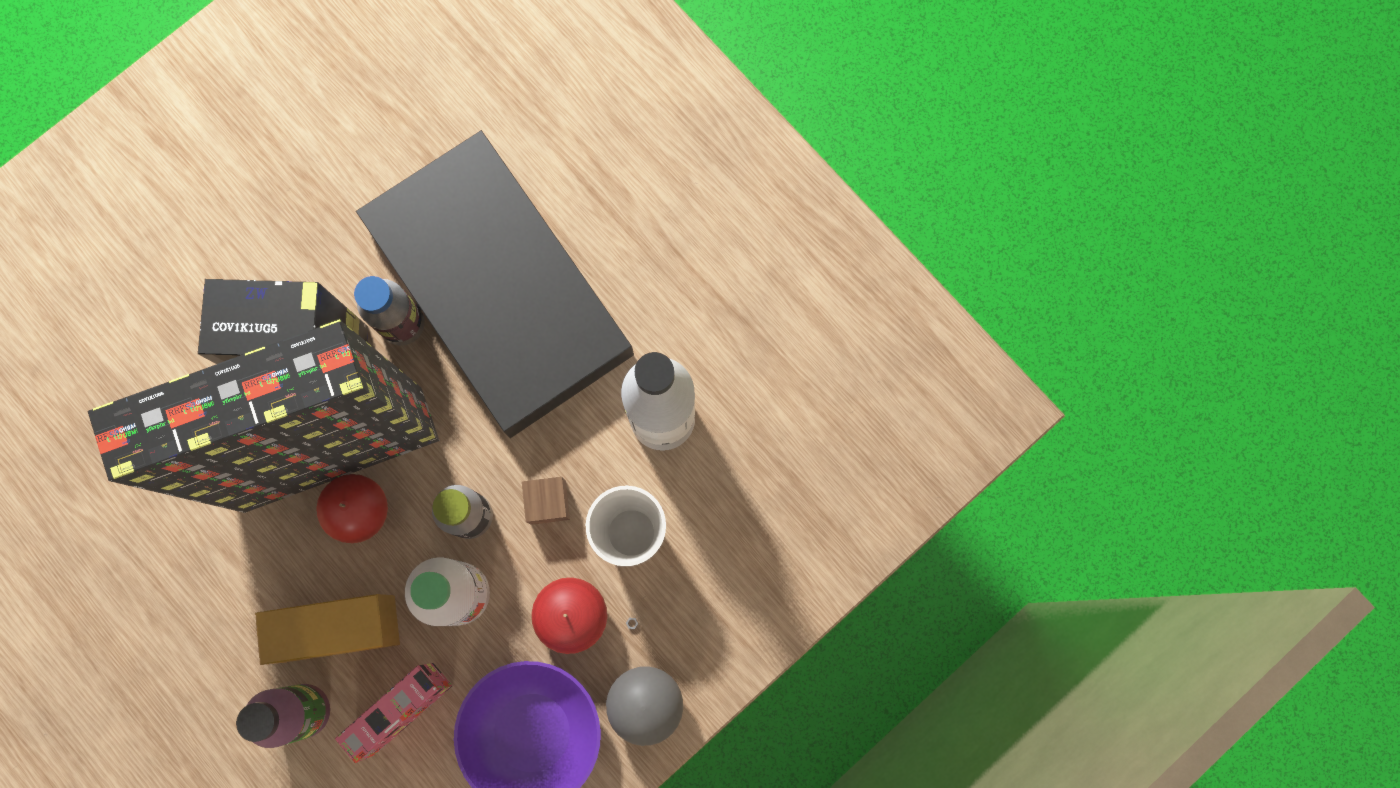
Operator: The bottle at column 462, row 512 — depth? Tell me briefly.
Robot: I'd say 43.5 inches.
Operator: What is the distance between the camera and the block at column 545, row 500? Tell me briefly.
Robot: It's roughly 45.9 inches from the lens.
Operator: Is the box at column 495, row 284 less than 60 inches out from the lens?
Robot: yes
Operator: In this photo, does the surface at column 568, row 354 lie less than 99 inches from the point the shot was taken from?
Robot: yes
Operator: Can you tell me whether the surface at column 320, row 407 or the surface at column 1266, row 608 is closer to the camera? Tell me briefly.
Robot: Going with the surface at column 320, row 407.
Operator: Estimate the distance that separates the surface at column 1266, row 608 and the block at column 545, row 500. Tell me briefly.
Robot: The distance is about 24.5 inches.
